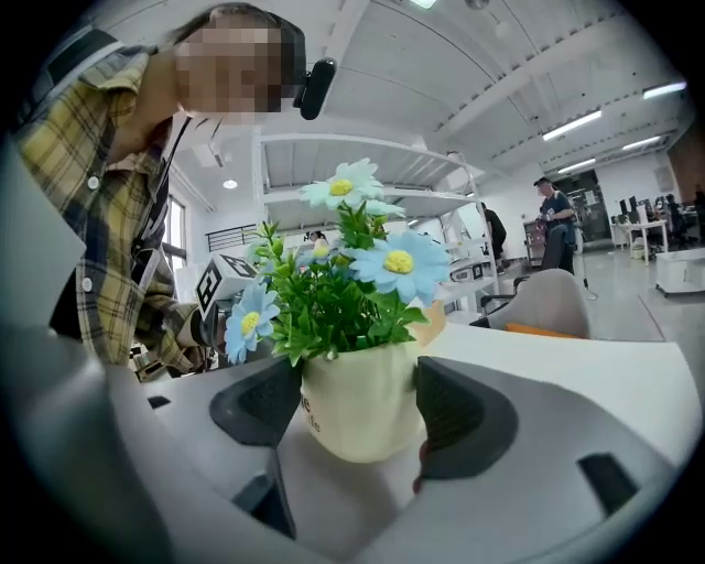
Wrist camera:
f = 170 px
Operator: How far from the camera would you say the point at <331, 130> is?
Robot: 1.70 m.
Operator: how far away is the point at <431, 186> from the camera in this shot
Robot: 2.05 m.
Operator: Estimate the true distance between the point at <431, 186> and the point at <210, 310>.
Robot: 2.60 m.
